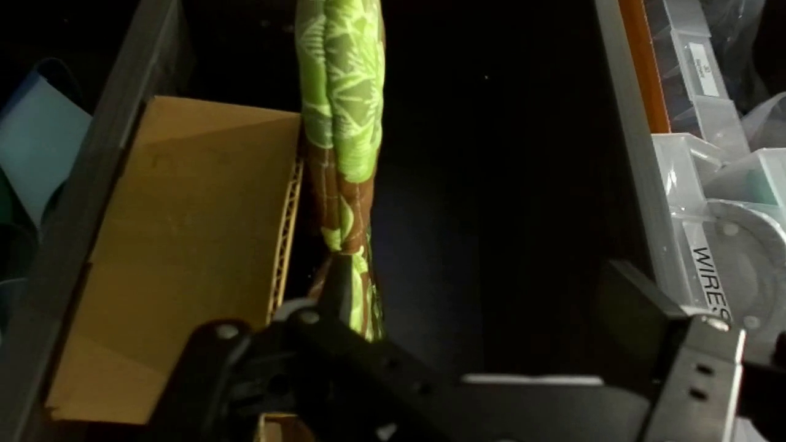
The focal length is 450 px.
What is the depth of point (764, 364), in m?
0.110
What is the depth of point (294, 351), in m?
0.110
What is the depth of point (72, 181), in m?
0.285
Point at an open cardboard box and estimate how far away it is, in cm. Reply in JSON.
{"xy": [184, 234], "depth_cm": 25.3}
